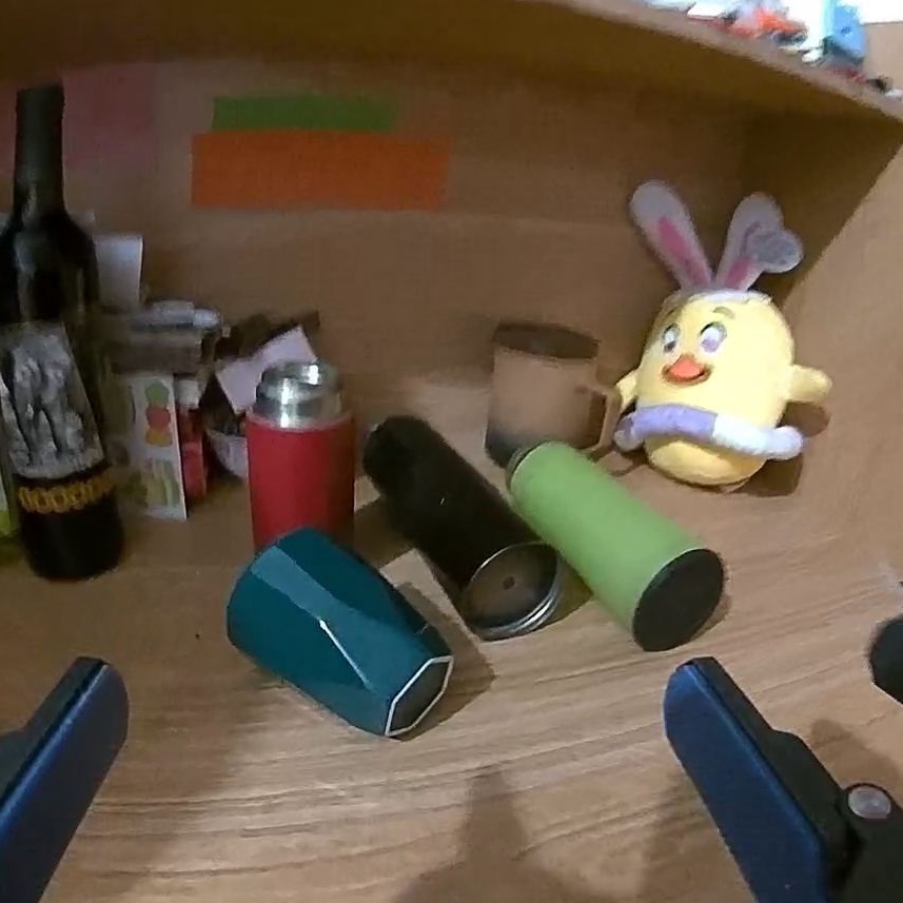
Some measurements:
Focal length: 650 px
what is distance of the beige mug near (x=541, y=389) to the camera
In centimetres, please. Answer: I'd estimate 50.3 centimetres.
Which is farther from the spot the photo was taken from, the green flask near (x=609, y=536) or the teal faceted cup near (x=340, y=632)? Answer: My answer is the green flask.
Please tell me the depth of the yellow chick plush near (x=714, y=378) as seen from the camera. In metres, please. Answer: It's 0.481 metres away.
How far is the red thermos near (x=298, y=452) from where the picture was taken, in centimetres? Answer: The camera is 33.6 centimetres from the red thermos near (x=298, y=452).
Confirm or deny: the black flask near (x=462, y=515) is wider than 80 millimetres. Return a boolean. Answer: false
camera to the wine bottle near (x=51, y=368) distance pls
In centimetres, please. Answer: Roughly 31.0 centimetres from the viewpoint.
